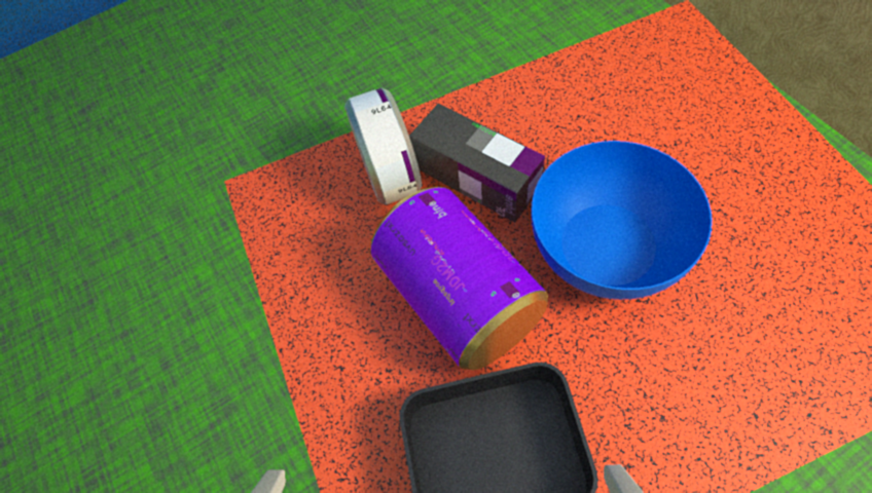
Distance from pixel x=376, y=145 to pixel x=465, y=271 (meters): 0.116 m
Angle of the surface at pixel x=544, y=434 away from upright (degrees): 90°
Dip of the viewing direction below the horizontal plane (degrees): 61°
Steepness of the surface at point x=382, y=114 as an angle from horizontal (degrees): 8°
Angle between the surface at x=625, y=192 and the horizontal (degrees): 45°
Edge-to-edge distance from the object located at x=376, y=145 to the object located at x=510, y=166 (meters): 0.004 m
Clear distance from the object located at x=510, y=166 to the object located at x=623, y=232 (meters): 0.010 m
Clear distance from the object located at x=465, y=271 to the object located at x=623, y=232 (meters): 0.017 m
